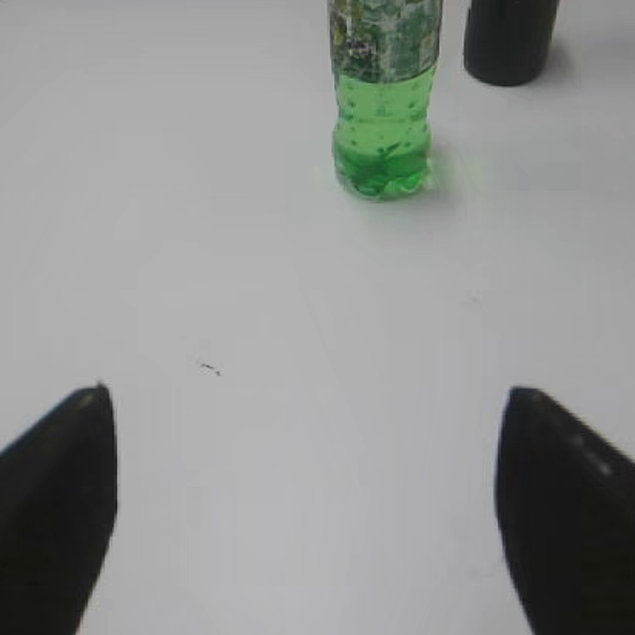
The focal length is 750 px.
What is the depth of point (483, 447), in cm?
36.9
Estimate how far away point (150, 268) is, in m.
0.457
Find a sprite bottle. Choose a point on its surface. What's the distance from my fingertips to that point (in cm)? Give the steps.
Where the fingertips would meet: pixel (303, 448), depth ≈ 12.0 cm
Sprite bottle: pixel (379, 65), depth ≈ 39.8 cm
Forward = object depth - fingertip depth = 39.8 - 12.0 = 27.8 cm
Right of the fingertips ≈ 4.5 cm
Down from the fingertips ≈ -12.6 cm
Straight-line distance = sqrt(forward^2 + right^2 + down^2) = sqrt(27.8^2 + 4.5^2 + (-12.6)^2) = 30.9 cm
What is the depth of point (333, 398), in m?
0.392
